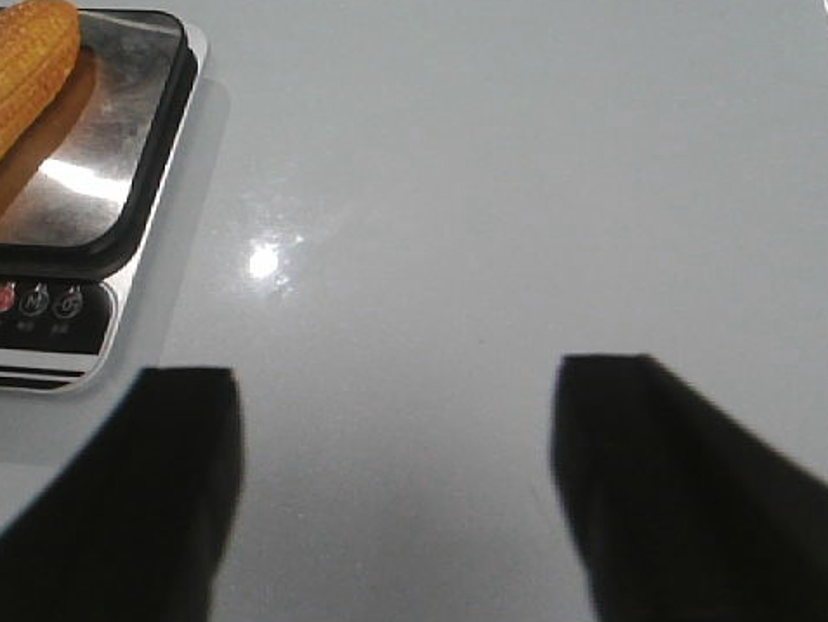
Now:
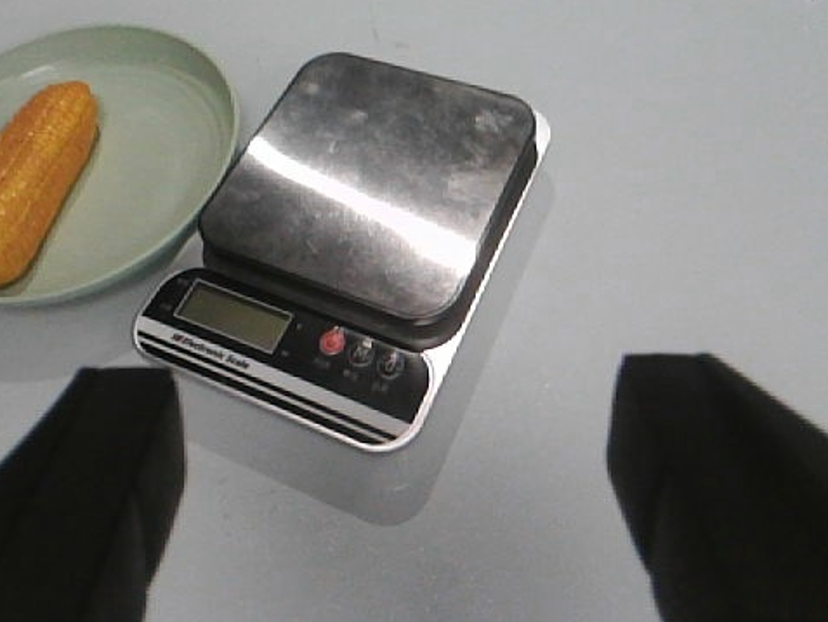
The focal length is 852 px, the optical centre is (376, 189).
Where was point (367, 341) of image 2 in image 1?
[39, 287]
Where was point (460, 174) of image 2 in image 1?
[113, 97]
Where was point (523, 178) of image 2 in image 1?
[184, 86]
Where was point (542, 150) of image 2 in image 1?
[201, 56]
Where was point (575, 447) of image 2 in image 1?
[279, 331]
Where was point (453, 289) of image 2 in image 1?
[121, 209]
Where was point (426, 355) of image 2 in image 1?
[105, 283]
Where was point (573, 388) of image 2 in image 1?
[270, 276]
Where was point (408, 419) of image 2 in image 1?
[94, 351]
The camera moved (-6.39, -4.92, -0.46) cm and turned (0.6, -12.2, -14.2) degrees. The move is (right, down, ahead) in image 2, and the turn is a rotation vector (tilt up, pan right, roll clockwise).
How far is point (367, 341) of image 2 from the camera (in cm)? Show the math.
In image 1: (39, 287)
Lens distortion: small
With the camera's turn undone = (39, 287) rotated by (-0.6, 12.2, 14.2) degrees = (220, 231)
Parallax in x = 220 - 367 = -147 px
Pixels from centre = 220 - 376 = -156 px
Depth = (focal length × move right - pixels from centre × move ahead) / parallax = (852 × (-6.39) - (-156) × (-0.46)) / (-147) = (-5444.28 - 71.76) / (-147) = -5516.04 / (-147) = 37.5 cm
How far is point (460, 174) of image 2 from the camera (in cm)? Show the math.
In image 1: (113, 97)
Lens distortion: small
With the camera's turn undone = (113, 97) rotated by (-0.6, 12.2, 14.2) degrees = (328, 72)
Parallax in x = 328 - 460 = -132 px
Pixels from centre = 328 - 376 = -48 px
Depth = (focal length × move right - pixels from centre × move ahead) / parallax = (852 × (-6.39) - (-48) × (-0.46)) / (-132) = (-5444.28 - 22.08) / (-132) = -5466.36 / (-132) = 41.4 cm
